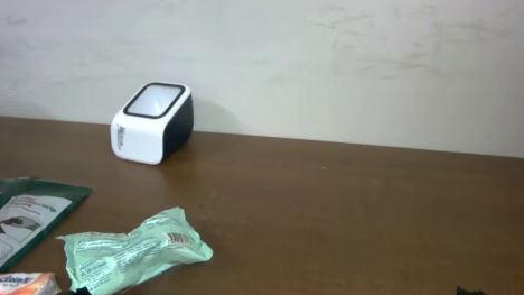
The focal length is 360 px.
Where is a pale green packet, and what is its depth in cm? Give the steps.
Pixel: (114, 260)
Edges: (68, 271), (199, 236)
Apparent size = sqrt((199 - 68)^2 + (271 - 236)^2) = 136 px
Physical size ≈ 11.3 cm
Depth = focal length * physical size / apparent size = 360 * 11.3 / 136 = 29.9 cm
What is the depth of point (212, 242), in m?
0.39
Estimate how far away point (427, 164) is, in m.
0.56
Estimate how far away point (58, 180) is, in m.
0.49
